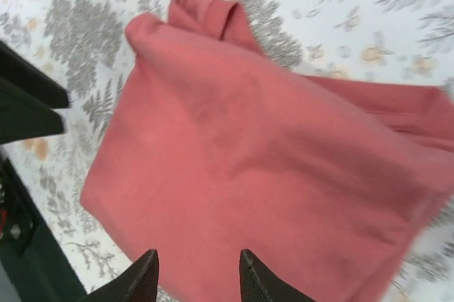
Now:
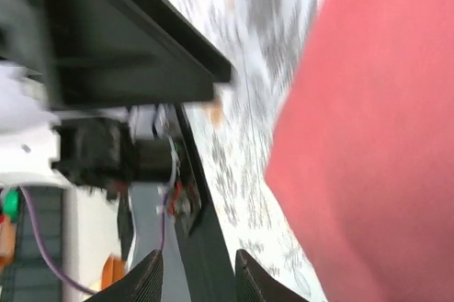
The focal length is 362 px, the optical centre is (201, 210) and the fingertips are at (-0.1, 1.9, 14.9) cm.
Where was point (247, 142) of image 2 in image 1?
[76, 172]
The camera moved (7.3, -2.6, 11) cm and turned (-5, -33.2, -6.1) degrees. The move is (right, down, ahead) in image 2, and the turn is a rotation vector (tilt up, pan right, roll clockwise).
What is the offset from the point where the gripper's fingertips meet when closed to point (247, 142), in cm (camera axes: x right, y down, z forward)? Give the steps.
Match in image 1: (76, 172)
Lens distortion: small
Corrected for the turn = (76, 172) rotated by (5, 33.2, 6.1) degrees = (298, 138)
Disparity in x = 298 - 247 = 51 px
Pixels from centre = 298 - 201 = 97 px
Depth = (focal length × move right - pixels from centre × move ahead) / disparity = (362 × 7.3 - 97 × 11) / 51 = (2642.6 - 1067) / 51 = 1575.6 / 51 = 30.9 cm
Right of the camera = (x - centre x) × depth / focal length = (247 - 201) × 30.9 / 362 = 3.9 cm
Down from the camera = (y - centre y) × depth / focal length = (142 - 210) × 30.9 / 362 = -5.8 cm
Offset = (right, down, depth) - fingertips = (3.9, -5.8, 30.9) - (-0.1, 1.9, 14.9) = (4.0, -7.7, 16.0) cm
Between the fingers? no
